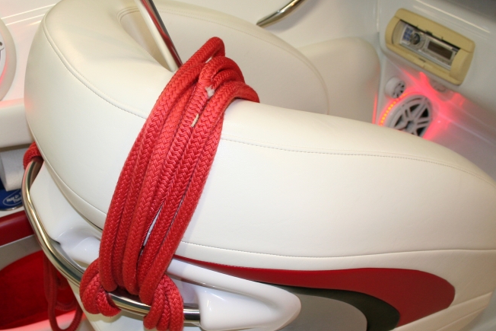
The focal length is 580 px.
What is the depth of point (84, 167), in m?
0.594
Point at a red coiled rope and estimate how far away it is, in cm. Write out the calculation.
Location: (164, 188)
Edges: (112, 316), (217, 37)
Size in pixels = √((217 - 112)² + (316 - 37)²) = 298 px
Actual size ≈ 29.2 cm
Distance from the camera = focal length · actual size / size in pixels = 580 · 29.2 / 298 = 56.8 cm
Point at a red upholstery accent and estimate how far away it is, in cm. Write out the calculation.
Location: (365, 281)
Edges: (176, 256), (452, 297)
Size in pixels = √((452 - 176)² + (297 - 256)²) = 279 px
Actual size ≈ 32.0 cm
Distance from the camera = focal length · actual size / size in pixels = 580 · 32.0 / 279 = 66.5 cm
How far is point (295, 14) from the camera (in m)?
1.259
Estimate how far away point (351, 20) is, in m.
1.333
